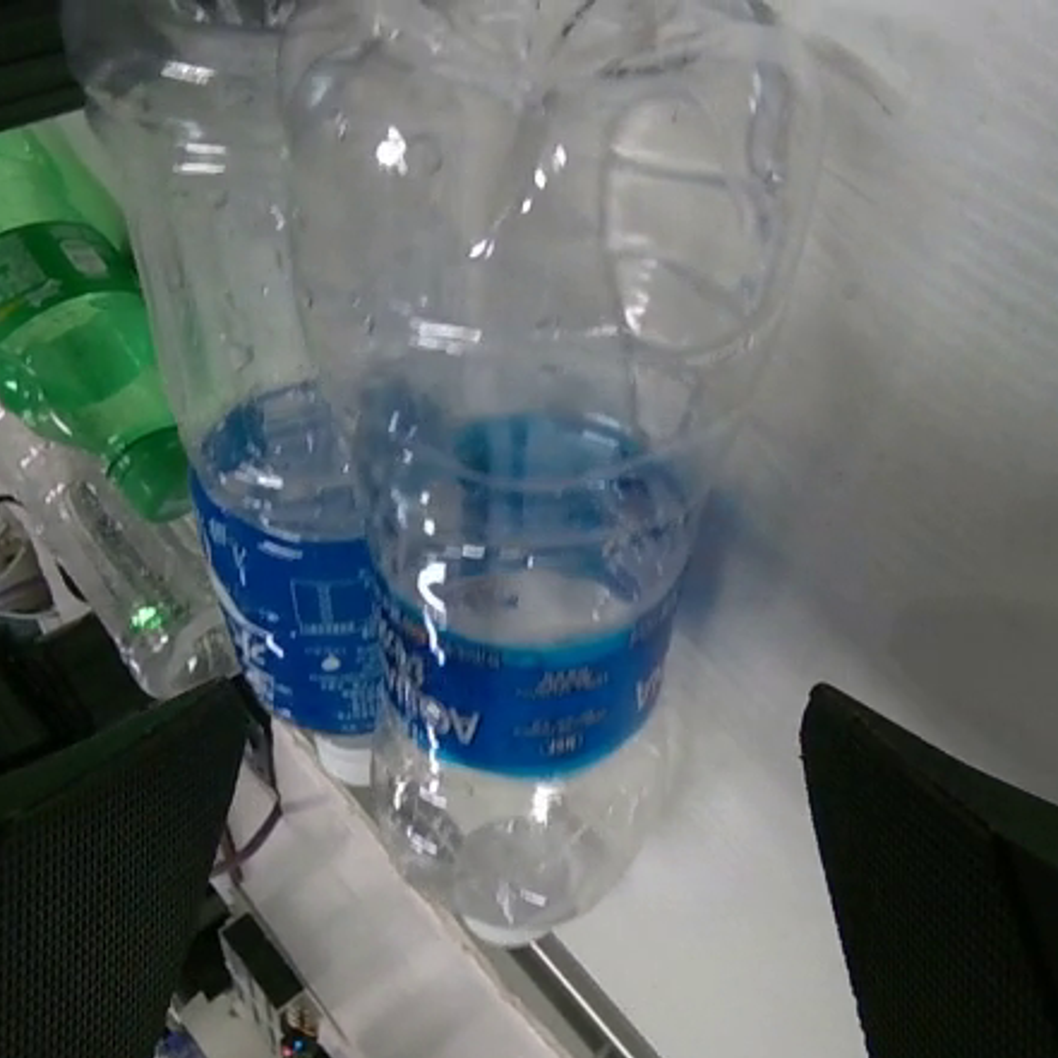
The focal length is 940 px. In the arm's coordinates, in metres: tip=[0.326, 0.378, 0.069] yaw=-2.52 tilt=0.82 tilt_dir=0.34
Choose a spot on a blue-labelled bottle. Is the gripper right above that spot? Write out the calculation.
Blue-labelled bottle: at (181, 82)
Where the gripper would land: (580, 656)
Error right in the image ≈ -0.082 m
Error up in the image ≈ 0.077 m
Image right, in the arm's axes = (cos(yaw), sin(yaw)) = (cos(-2.52), sin(-2.52)) = (-0.813, -0.582)
Image up, in the arm's axes = (-sin(yaw), cos(yaw)) = (0.582, -0.813)
Move = error right · image right + error up · image up = -0.082 · (-0.813, -0.582) + 0.077 · (0.582, -0.813) = (0.111, -0.015) m
New position = tip + move = (0.326, 0.378) + (0.111, -0.015) = (0.437, 0.363) m
Distance to move = √(0.111² + (-0.015)²) = 0.112 m
Lined up (within 0.02 m)? 0.112 ≥ 0.02, so no
